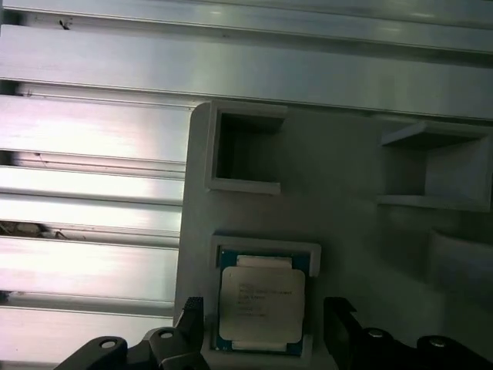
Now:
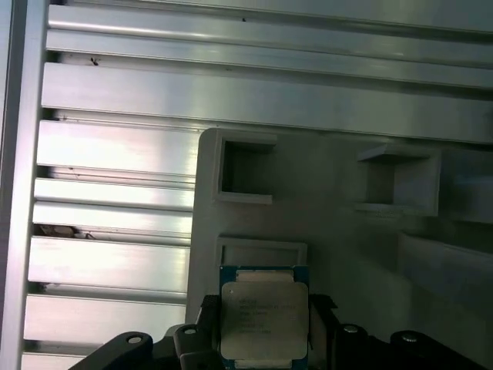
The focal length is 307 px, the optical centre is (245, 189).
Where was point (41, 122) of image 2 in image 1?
[2, 97]
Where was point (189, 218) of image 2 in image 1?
[178, 213]
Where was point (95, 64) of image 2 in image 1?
[66, 28]
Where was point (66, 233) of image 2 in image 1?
[31, 231]
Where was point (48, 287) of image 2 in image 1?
[10, 295]
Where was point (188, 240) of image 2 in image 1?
[176, 240]
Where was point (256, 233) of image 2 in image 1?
[260, 231]
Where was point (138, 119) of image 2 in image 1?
[117, 95]
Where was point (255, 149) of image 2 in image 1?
[258, 129]
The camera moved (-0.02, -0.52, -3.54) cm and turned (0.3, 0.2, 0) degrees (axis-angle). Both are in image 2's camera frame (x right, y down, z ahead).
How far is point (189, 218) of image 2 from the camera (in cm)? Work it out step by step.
In image 1: (178, 213)
Lens distortion: small
Without the rotation = (178, 213) rotated by (-0.3, -0.2, 0) degrees = (177, 215)
Shift in x = 177 - 189 = -12 px
Pixels from centre = 177 - 245 = -68 px
Depth = (focal length * move right - pixels from centre * move ahead) / shift = (307 * (-0.02) - (-68) * (-3.54)) / (-12) = (-6.14 - 240.72) / (-12) = -246.86 / (-12) = 20.6 cm
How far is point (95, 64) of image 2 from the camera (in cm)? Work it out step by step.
In image 1: (66, 28)
Lens distortion: small
Without the rotation = (66, 28) rotated by (-0.3, -0.2, 0) degrees = (65, 30)
Shift in y = 30 - 64 = -34 px
Pixels from centre = 30 - 189 = -159 px
Depth = (focal length * move down - pixels from centre * move ahead) / shift = (307 * (-0.52) - (-159) * (-3.54)) / (-34) = (-159.64 - 562.86) / (-34) = -722.5 / (-34) = 21.2 cm
